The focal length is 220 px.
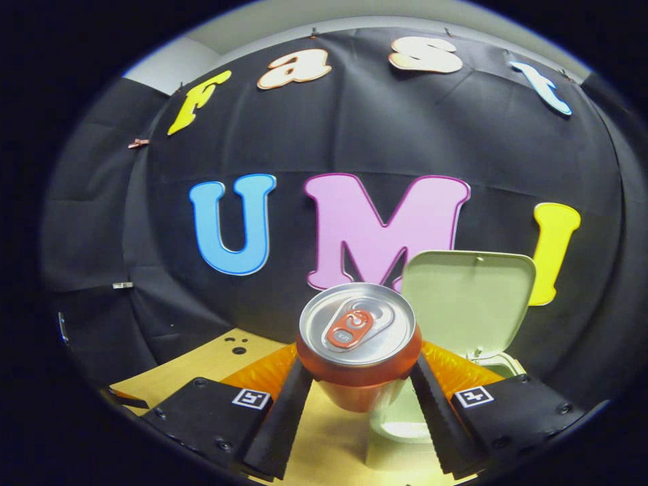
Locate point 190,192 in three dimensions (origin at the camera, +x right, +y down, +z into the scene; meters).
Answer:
(-0.423, -0.177, 0.568)

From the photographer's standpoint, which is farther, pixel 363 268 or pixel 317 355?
pixel 363 268

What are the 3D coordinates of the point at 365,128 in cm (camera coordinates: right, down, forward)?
(7.7, -27.7, 39.6)

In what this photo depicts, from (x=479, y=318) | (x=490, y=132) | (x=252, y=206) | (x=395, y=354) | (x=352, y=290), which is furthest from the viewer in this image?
(x=252, y=206)

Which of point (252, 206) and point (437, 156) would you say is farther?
point (252, 206)

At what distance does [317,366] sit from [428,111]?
0.50 meters

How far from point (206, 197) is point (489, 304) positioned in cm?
69.6

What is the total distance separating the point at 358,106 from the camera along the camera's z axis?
0.39 m

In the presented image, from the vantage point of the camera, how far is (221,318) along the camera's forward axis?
791 millimetres

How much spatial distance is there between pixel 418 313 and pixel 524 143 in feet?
1.52

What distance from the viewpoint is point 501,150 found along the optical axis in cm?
29.3

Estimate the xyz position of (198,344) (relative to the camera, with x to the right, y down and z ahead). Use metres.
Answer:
(-0.619, 0.519, 0.788)

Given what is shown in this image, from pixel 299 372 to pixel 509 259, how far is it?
264 mm

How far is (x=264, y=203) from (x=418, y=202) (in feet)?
1.14

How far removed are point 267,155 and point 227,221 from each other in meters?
0.22

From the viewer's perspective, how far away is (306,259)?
20.11 inches

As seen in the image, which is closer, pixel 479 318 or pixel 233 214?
pixel 479 318

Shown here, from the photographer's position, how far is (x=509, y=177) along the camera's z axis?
30.0 cm

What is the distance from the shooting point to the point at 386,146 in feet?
1.28

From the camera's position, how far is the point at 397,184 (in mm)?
397

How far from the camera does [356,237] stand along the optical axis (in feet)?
1.48

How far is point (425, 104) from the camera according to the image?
0.34m

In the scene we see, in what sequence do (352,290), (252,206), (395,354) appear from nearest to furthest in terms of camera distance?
(395,354), (352,290), (252,206)
